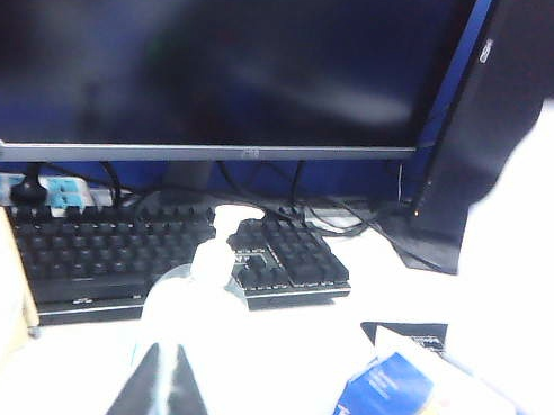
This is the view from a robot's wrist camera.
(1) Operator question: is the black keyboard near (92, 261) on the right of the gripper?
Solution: no
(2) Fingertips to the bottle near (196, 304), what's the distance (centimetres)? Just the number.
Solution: 29.8
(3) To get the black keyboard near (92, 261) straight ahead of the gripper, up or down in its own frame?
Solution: down
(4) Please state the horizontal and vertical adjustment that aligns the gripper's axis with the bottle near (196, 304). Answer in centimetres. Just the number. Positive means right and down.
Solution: -0.8, 20.8
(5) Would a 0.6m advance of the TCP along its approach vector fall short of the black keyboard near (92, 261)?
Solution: no
